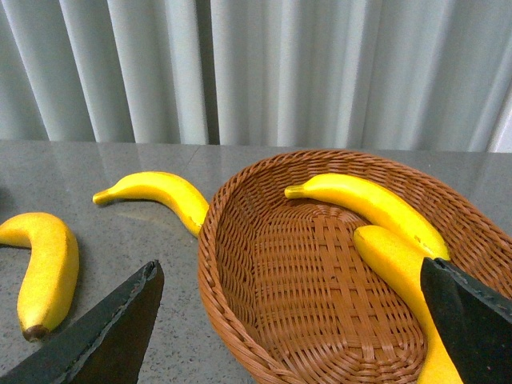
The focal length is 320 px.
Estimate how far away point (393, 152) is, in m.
0.615
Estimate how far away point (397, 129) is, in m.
0.630
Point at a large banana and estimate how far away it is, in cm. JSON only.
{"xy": [363, 196], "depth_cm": 36.7}
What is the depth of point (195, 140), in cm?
64.4
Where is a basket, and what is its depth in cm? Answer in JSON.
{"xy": [294, 302], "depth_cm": 27.6}
